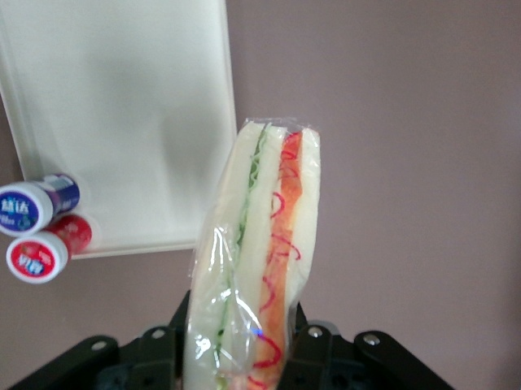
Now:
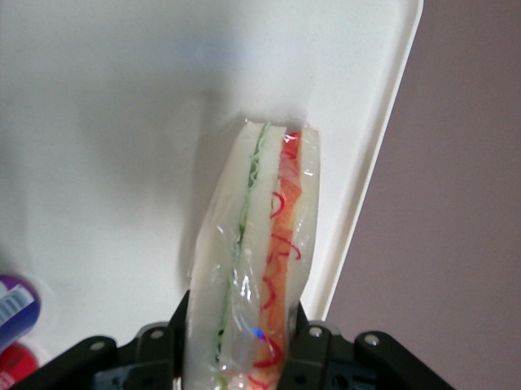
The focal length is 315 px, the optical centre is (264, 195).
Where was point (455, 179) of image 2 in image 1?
[289, 37]
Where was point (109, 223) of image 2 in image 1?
[98, 127]
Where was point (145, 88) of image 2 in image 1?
[90, 43]
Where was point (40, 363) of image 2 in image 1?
[90, 225]
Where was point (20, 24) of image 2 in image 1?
[17, 29]
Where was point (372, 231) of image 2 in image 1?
[250, 87]
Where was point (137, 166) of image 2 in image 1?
[101, 89]
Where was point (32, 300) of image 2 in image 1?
[72, 183]
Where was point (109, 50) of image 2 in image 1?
[65, 28]
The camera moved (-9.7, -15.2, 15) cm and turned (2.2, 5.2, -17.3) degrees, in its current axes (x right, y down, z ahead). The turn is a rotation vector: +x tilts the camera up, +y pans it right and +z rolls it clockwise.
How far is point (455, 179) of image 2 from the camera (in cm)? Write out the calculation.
Match in image 1: (289, 37)
Lens distortion: small
Without the rotation = (289, 37) rotated by (-2.2, -5.2, 17.3) degrees = (303, 63)
Shift in x = 303 - 455 = -152 px
Pixels from centre = 303 - 264 = 39 px
Depth = (focal length · move right - pixels from centre · move ahead) / shift = (315 · (-9.7) - 39 · 15) / (-152) = (-3055.5 - 585) / (-152) = -3640.5 / (-152) = 24.0 cm
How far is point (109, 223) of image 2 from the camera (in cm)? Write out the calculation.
Match in image 1: (98, 127)
Lens distortion: small
Without the rotation = (98, 127) rotated by (-2.2, -5.2, 17.3) degrees = (90, 84)
Shift in y = 84 - 223 = -139 px
Pixels from centre = 84 - 195 = -111 px
Depth = (focal length · move down - pixels from centre · move ahead) / shift = (315 · (-15.2) - (-111) · 15) / (-139) = (-4788 - (-1665)) / (-139) = -3123 / (-139) = 22.5 cm
